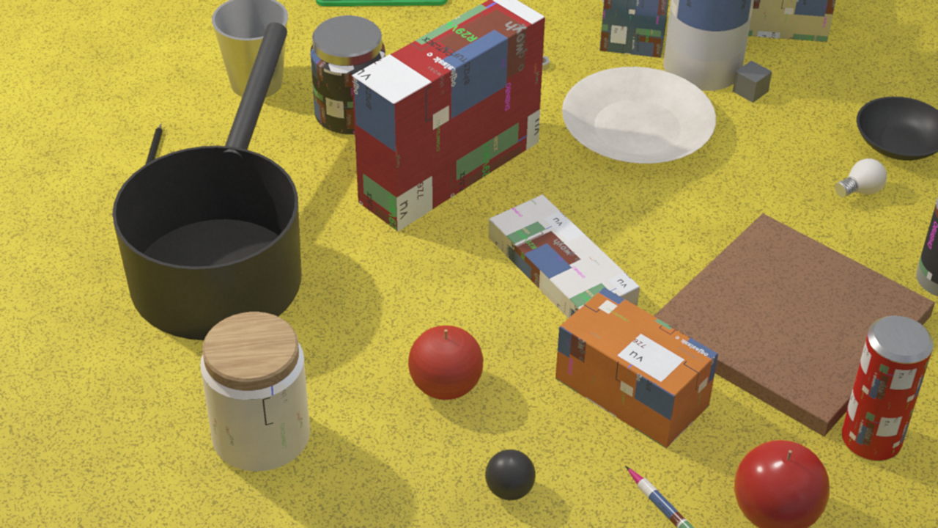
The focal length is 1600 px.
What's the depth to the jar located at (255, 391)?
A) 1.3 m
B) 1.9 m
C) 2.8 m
A)

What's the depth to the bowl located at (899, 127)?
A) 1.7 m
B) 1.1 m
A)

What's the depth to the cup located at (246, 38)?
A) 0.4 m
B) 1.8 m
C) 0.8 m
B)

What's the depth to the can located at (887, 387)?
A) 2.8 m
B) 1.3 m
B)

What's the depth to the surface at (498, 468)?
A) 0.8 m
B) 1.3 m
B)

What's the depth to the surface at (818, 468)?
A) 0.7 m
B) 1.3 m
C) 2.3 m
B)

